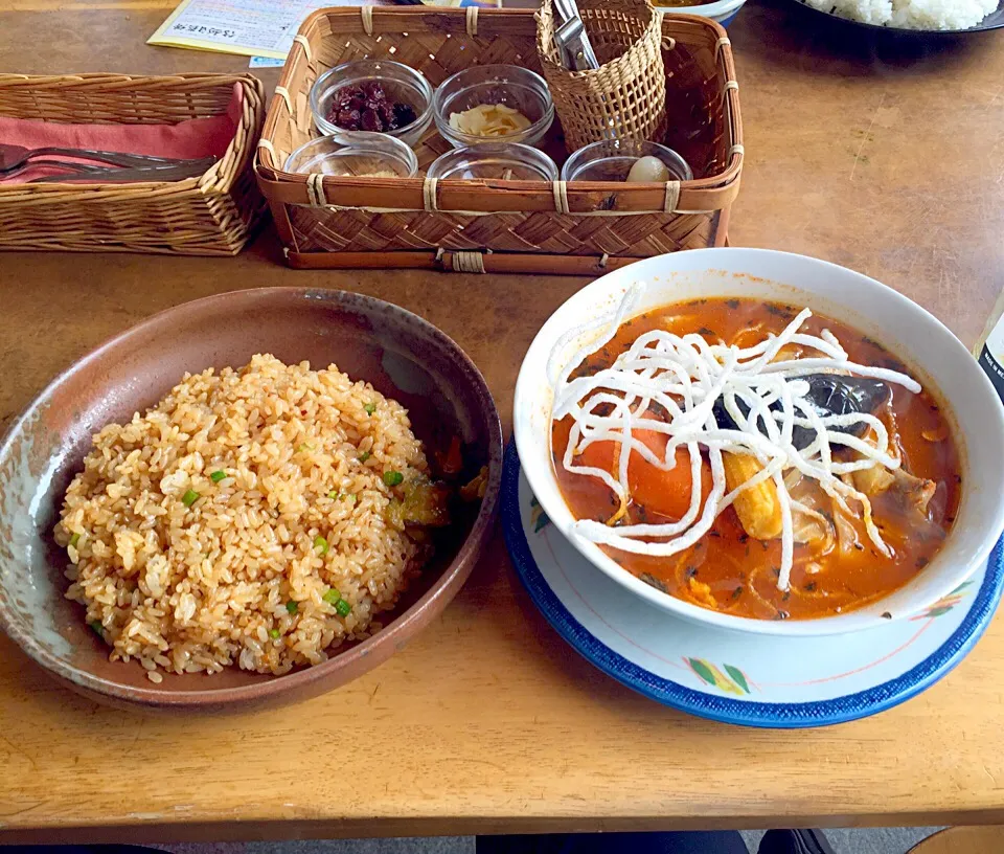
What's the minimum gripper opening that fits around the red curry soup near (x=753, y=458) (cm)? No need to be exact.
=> 18 centimetres
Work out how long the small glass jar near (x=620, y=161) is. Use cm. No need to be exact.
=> 7 centimetres
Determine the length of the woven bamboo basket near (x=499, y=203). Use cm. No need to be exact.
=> 28 centimetres
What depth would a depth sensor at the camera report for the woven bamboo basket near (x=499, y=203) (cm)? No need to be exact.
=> 62 centimetres
